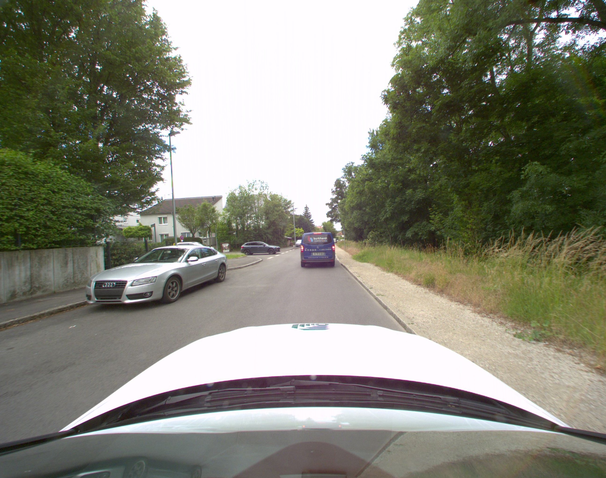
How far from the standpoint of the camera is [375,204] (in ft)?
77.5

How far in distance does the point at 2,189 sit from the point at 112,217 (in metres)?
2.83

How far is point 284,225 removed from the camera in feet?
126

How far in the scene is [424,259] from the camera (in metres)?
8.68

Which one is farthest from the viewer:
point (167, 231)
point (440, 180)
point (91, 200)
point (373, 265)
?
point (167, 231)

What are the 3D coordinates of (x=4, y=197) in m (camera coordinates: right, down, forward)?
(-7.25, -0.96, 5.42)

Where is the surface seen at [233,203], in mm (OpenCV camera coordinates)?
(-11345, -5208, 34990)

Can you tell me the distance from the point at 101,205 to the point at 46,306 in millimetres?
3937

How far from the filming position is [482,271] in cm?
521

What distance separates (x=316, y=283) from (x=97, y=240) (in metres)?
7.51

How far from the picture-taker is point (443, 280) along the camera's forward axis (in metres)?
5.62

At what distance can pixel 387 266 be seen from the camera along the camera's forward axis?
31.8 ft

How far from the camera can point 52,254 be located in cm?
632

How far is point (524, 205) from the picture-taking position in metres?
7.16

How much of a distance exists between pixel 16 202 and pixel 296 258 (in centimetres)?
1418

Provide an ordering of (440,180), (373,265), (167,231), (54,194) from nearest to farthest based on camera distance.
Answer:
(54,194) → (440,180) → (373,265) → (167,231)

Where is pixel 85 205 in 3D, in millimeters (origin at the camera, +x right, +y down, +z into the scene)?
(-7103, -1017, 7253)

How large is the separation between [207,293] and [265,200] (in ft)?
115

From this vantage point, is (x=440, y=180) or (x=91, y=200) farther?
(x=440, y=180)

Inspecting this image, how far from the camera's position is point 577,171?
23.6 feet

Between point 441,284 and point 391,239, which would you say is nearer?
point 441,284

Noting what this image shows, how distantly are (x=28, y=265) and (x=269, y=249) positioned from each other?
1915 cm

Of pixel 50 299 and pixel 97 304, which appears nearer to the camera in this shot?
pixel 97 304
